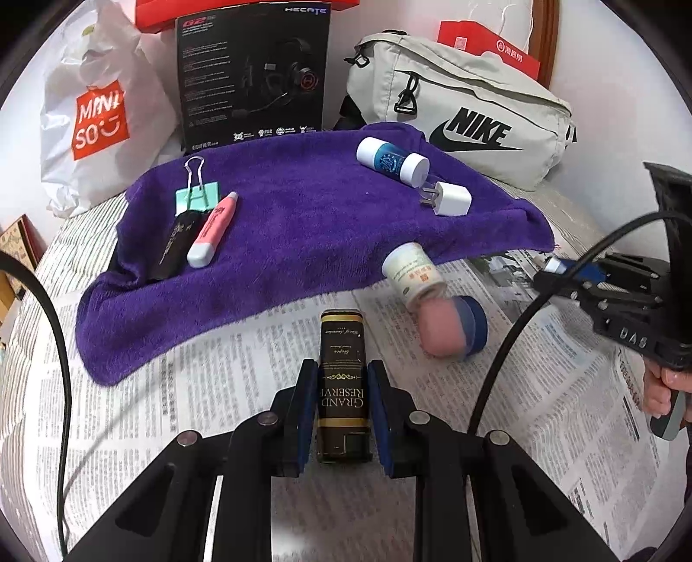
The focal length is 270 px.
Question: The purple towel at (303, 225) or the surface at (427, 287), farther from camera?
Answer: The purple towel at (303, 225)

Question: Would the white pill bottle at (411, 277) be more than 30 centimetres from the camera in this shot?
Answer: No

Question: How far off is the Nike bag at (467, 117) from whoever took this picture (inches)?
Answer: Roughly 10.5 inches

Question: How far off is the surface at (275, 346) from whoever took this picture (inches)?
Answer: Roughly 5.4 inches

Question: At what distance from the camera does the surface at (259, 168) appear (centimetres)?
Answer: Roughly 25.5 centimetres

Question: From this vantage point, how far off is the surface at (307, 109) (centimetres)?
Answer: Roughly 31.7 centimetres

